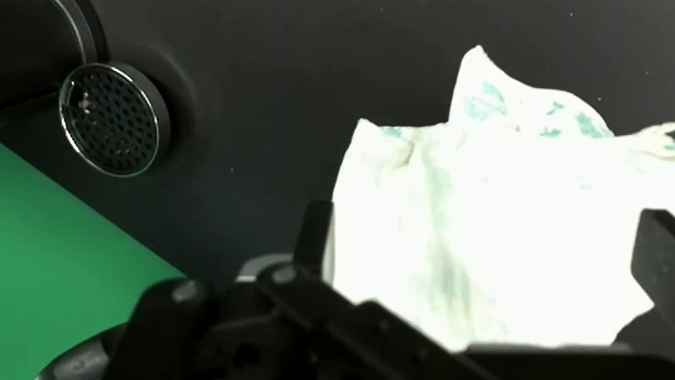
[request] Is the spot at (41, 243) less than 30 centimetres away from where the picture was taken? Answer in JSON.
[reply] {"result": false}
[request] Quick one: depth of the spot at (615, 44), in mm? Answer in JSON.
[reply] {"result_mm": 327}
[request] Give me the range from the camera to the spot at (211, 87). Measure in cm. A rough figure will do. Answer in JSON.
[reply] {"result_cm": 44}
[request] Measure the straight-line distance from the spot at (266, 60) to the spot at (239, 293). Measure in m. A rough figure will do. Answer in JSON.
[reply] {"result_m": 0.32}
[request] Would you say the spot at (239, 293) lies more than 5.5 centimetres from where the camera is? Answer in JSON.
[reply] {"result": true}
